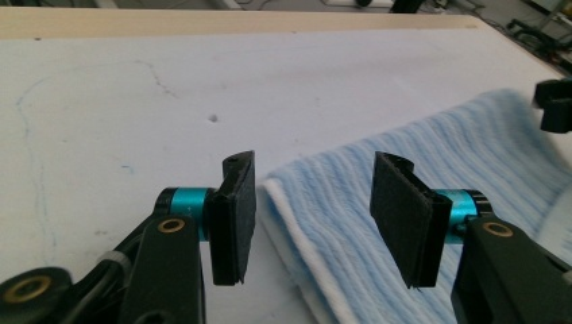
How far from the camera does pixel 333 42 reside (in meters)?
0.296

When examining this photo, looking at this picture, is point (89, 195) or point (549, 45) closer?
point (89, 195)

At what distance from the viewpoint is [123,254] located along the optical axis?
0.216 ft

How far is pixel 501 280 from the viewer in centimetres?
5.3

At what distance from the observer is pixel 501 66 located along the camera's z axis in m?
0.389

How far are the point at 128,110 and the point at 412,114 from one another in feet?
0.716

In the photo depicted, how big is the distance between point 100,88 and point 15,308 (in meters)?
0.158

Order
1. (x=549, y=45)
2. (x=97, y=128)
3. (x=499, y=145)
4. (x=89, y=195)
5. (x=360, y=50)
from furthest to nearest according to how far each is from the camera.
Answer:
(x=549, y=45), (x=360, y=50), (x=499, y=145), (x=97, y=128), (x=89, y=195)

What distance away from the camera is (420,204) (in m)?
0.074

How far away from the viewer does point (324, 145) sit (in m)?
0.199

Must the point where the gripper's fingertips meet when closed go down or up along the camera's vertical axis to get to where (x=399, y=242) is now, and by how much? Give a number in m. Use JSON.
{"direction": "down", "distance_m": 0.021}

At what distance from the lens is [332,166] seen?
0.576 ft

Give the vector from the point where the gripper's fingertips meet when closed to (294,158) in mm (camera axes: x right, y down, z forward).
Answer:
(-5, -4, 72)

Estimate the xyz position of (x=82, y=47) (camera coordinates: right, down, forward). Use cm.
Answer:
(-13.4, -7.5, 19.2)

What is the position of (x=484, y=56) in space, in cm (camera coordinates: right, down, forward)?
(27.3, -14.6, 39.8)

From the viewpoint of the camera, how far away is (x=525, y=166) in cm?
24.4

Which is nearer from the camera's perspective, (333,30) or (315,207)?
(315,207)

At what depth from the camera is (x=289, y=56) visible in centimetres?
25.7

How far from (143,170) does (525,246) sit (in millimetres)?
152

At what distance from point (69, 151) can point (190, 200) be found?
108mm

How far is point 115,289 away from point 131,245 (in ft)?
0.037

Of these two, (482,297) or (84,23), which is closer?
(482,297)

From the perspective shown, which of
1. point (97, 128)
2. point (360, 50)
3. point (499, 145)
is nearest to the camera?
point (97, 128)

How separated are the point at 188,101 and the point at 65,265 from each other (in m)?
0.111

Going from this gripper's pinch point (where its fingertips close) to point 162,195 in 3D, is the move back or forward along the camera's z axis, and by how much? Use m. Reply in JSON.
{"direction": "back", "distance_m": 0.032}

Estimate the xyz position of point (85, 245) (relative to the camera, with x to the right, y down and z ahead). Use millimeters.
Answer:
(-84, 35, 121)

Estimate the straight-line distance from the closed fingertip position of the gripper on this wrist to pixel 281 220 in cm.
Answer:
5.2
